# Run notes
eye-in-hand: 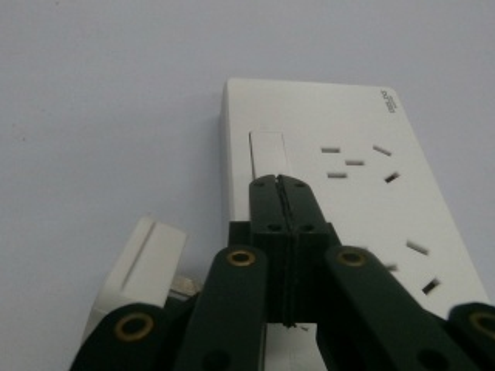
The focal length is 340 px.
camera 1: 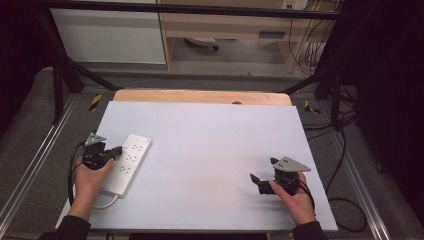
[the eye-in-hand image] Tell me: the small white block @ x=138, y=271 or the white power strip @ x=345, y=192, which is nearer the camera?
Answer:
The small white block
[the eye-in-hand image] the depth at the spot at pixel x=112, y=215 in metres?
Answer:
0.138 metres
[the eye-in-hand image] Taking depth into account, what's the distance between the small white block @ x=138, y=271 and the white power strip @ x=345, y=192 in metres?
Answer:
0.081 metres
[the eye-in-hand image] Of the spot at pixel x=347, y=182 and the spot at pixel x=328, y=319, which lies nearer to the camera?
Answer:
The spot at pixel x=328, y=319
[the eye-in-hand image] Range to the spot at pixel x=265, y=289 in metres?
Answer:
0.063 metres
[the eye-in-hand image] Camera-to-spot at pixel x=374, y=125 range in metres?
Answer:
0.152 metres
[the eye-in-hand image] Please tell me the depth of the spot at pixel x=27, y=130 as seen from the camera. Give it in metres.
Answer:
0.156 metres
